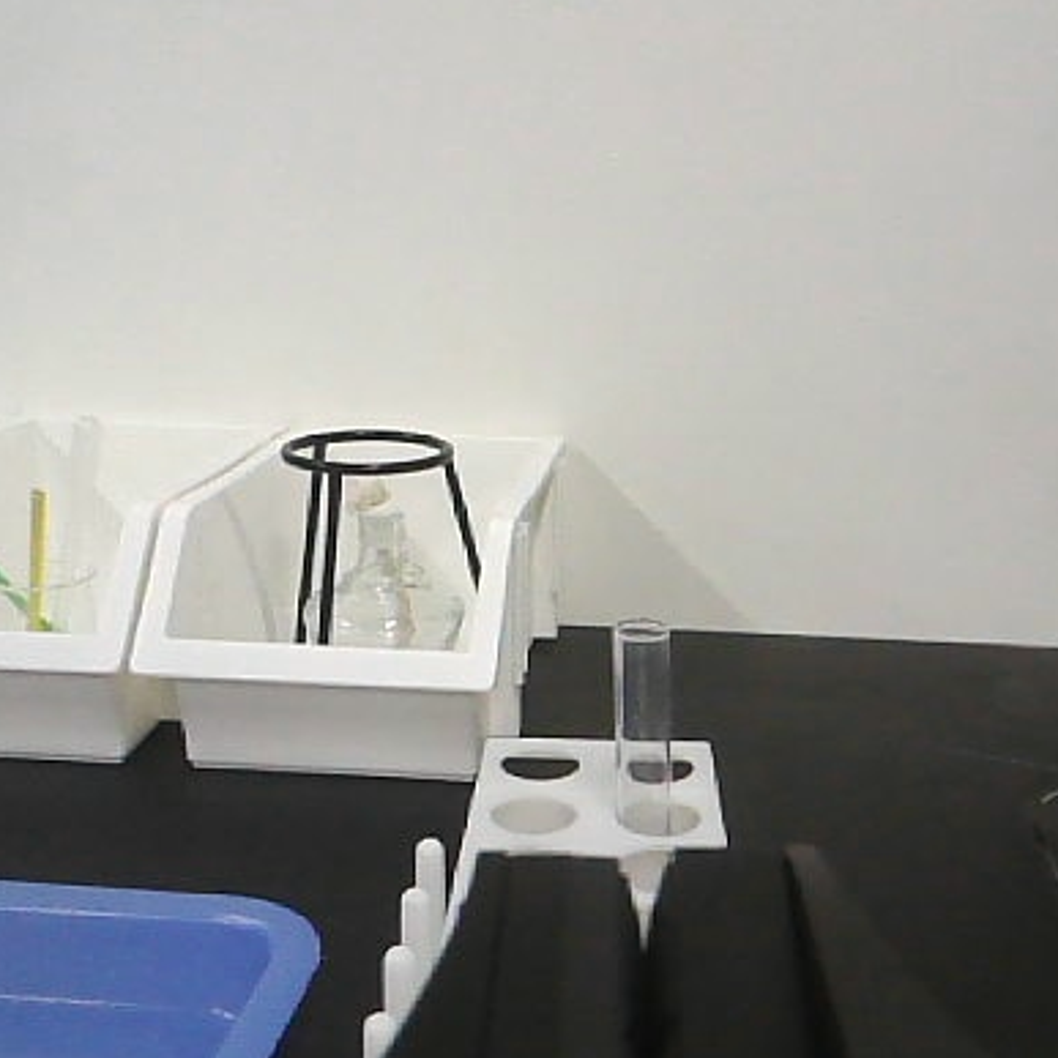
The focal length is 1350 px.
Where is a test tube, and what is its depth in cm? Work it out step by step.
Pixel: (643, 638)
Edges: (641, 619), (645, 832)
Apparent span = √((645 - 641)² + (832 - 619)²) = 213 px
Physical span ≈ 5.8 cm
Distance = focal length · physical span / apparent span = 1350 · 5.8 / 213 = 36.8 cm
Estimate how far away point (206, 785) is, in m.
0.587
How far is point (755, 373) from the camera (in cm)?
74.8
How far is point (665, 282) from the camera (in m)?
0.736
